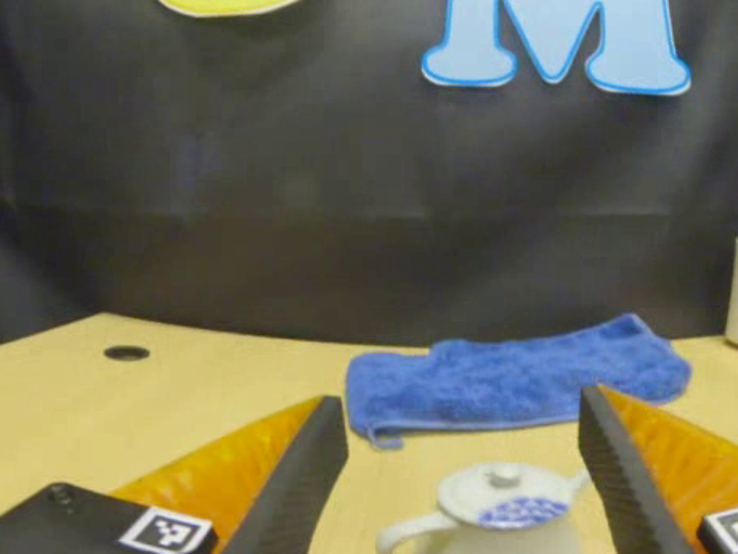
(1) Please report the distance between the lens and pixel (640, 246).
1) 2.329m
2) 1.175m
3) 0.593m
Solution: 3)
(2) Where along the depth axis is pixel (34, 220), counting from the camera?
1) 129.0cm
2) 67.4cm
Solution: 2)
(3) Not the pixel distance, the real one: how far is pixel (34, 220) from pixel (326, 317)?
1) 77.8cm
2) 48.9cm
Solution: 2)
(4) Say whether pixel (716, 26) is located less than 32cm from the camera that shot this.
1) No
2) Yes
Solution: 1)
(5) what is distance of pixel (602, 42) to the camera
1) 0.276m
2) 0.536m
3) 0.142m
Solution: 2)
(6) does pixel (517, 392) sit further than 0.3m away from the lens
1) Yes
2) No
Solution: 1)
